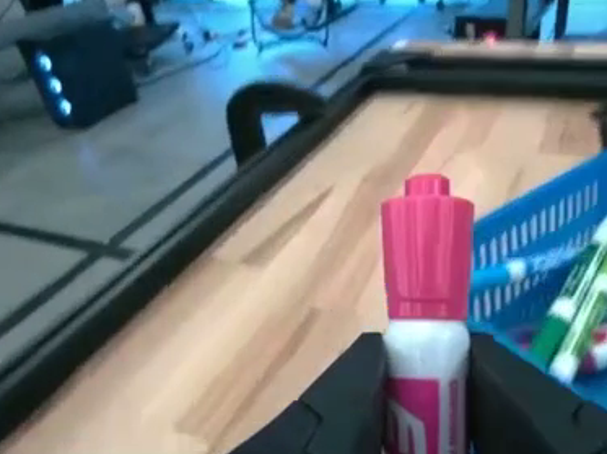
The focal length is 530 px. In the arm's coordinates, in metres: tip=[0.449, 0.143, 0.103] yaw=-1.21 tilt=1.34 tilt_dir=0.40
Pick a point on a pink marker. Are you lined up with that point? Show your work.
Pink marker: at (423, 303)
Going straight down, the gripper lands at: (428, 360)
Gap right in the image ≈ 0.001 m
Gap up in the image ≈ -0.007 m (as if seen from straight overhead; perspective puts the point's pixel above the landing spot)
Image right, in the arm's axes = (cos(yaw), sin(yaw)) = (cos(-1.21), sin(-1.21)) = (0.353, -0.936)
Image up, in the arm's axes = (-sin(yaw), cos(yaw)) = (0.936, 0.353)
Move = gap right * image right + gap up * image up = 0.001 * (0.353, -0.936) + (-0.007) * (0.936, 0.353) = (-0.006, -0.003) m
Goal = tip + move = (0.449, 0.143) + (-0.006, -0.003) = (0.443, 0.140) m
Distance to move = sqrt((-0.006)^2 + (-0.003)^2) = 0.007 m
Lined up (within 0.02 m)? 0.007 < 0.02, so yes
